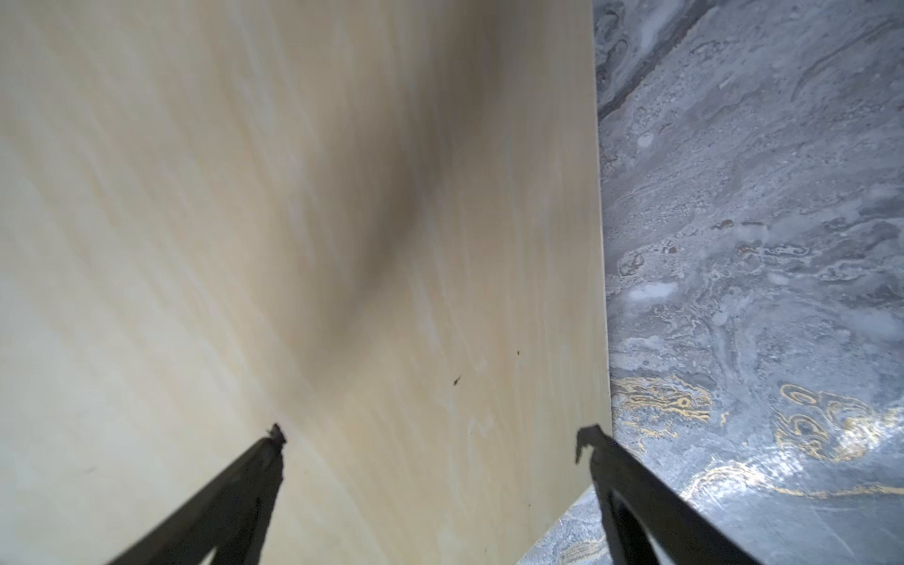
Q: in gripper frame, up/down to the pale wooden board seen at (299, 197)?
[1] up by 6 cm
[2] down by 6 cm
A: [1] up by 6 cm
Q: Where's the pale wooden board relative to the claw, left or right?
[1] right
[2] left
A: [2] left
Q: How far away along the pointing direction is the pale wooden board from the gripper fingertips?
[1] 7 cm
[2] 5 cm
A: [2] 5 cm
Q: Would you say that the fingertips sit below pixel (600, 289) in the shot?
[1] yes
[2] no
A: [1] yes
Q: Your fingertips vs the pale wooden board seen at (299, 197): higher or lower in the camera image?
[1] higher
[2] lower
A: [2] lower
